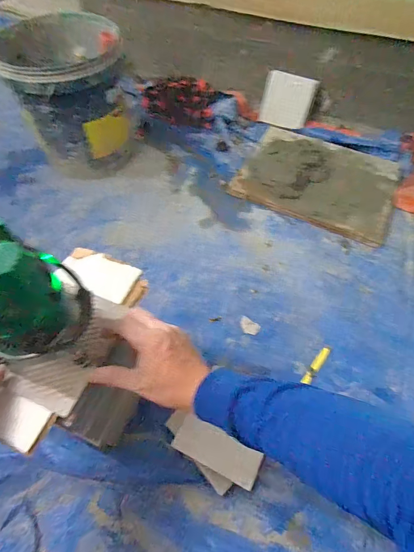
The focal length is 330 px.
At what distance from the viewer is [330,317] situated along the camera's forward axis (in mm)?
736

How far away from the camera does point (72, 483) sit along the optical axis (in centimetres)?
56.0

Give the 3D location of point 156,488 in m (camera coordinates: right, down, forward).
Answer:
(-0.086, 0.360, 0.566)

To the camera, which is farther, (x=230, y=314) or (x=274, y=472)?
(x=230, y=314)

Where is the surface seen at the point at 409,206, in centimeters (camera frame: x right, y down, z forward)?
(61.7, -21.3, 101.6)

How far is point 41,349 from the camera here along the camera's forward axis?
13.76 inches

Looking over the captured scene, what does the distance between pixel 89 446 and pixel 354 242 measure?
0.742m

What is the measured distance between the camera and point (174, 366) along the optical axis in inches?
13.91

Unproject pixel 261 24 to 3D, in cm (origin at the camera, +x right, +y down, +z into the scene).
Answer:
(17.8, -82.9, 109.9)

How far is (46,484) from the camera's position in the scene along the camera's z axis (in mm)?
553

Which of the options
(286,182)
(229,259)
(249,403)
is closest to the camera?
(249,403)

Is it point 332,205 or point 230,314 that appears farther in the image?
point 332,205

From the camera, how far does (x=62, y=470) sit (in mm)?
563

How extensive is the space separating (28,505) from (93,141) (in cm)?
83.7

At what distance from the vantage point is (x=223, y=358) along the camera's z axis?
67.8 centimetres

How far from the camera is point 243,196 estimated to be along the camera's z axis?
3.096 feet

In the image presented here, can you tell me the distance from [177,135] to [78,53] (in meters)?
0.398

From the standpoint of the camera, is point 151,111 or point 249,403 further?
point 151,111

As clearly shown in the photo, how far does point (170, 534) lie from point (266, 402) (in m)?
0.263

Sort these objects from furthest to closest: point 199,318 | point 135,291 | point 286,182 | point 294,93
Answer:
point 294,93, point 286,182, point 199,318, point 135,291

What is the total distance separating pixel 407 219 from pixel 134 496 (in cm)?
89.4

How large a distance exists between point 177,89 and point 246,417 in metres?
1.106

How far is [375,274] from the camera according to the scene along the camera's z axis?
2.603 feet
